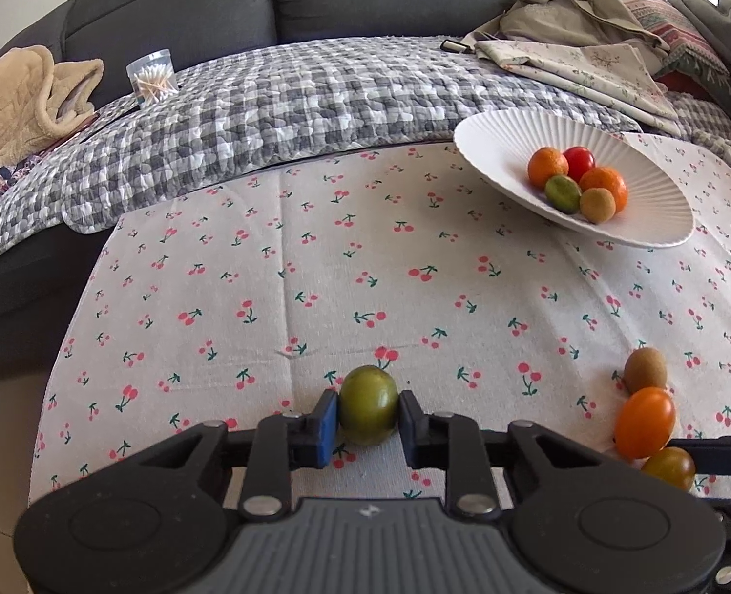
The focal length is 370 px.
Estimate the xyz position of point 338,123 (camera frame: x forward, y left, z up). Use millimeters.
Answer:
(330, 27, 171)

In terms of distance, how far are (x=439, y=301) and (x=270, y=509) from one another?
0.171 meters

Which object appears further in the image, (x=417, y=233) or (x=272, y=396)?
(x=417, y=233)

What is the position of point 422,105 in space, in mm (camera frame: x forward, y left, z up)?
(340, -59, 201)

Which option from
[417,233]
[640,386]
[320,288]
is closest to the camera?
[640,386]

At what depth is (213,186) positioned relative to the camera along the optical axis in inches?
13.02

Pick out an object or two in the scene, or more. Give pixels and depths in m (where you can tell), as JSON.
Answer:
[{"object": "beige blanket", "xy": [27, 107]}, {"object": "green tomato", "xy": [369, 405], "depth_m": 0.138}, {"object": "cloth-covered table", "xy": [325, 258], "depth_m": 0.244}, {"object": "grey checked quilt", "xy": [276, 107], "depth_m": 0.331}]

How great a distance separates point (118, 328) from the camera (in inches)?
8.52

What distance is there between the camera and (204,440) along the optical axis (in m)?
0.083

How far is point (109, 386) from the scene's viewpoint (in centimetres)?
18.4

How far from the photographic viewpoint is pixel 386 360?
189 mm

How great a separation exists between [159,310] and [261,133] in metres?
0.203

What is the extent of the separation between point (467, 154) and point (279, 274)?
0.158 metres

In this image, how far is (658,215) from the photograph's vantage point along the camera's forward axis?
21.8cm

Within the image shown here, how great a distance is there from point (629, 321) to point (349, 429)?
18.6 centimetres

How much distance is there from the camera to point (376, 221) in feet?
0.874

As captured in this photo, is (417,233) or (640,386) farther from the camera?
(417,233)

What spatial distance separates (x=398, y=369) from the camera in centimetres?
18.5
